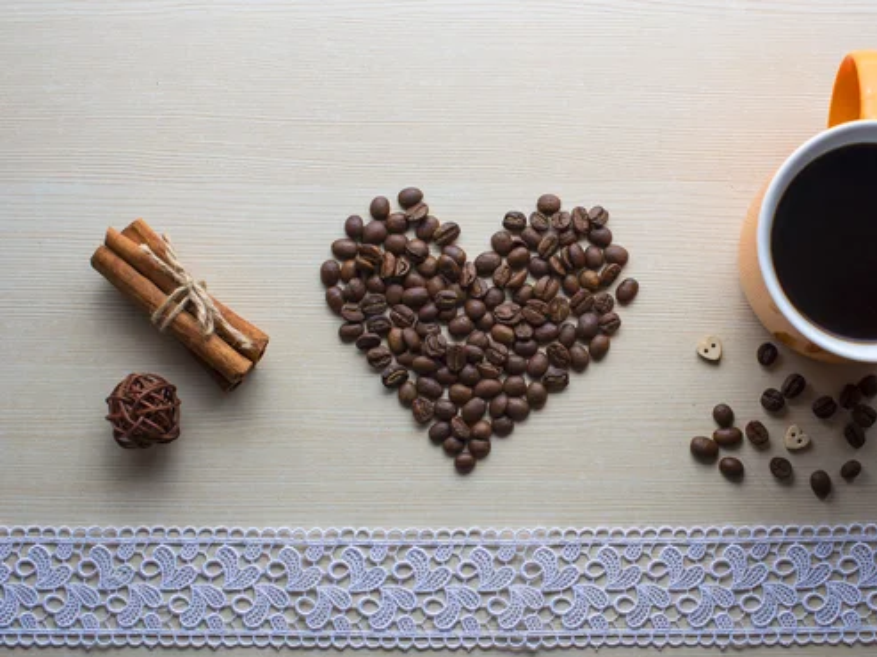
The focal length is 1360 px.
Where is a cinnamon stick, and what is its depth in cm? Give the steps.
Location: (180, 324)
Endpoints: (93, 253), (242, 378)
Apparent span = sqrt((242 - 93)^2 + (378 - 253)^2) = 194 px
Real span: about 7.7 cm
Depth = focal length * real span / apparent span = 1360 * 7.7 / 194 = 54.0 cm
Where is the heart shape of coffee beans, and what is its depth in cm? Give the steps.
Location: (477, 312)
Endpoints: (335, 312), (634, 294)
Apparent span = sqrt((634 - 335)^2 + (312 - 294)^2) = 300 px
Real span: about 12.2 cm
Depth = focal length * real span / apparent span = 1360 * 12.2 / 300 = 55.3 cm
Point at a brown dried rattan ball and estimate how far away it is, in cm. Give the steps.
Location: (144, 412)
Endpoints: (136, 447), (153, 374)
Apparent span = sqrt((153 - 136)^2 + (447 - 374)^2) = 75 px
Real span: about 2.9 cm
Depth = focal length * real span / apparent span = 1360 * 2.9 / 75 = 52.6 cm
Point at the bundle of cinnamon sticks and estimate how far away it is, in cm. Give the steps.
Location: (184, 324)
Endpoints: (105, 237), (249, 371)
Apparent span = sqrt((249 - 105)^2 + (371 - 237)^2) = 197 px
Real span: about 7.8 cm
Depth = focal length * real span / apparent span = 1360 * 7.8 / 197 = 53.8 cm
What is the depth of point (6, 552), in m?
0.55
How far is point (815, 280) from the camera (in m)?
0.51
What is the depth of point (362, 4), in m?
0.57
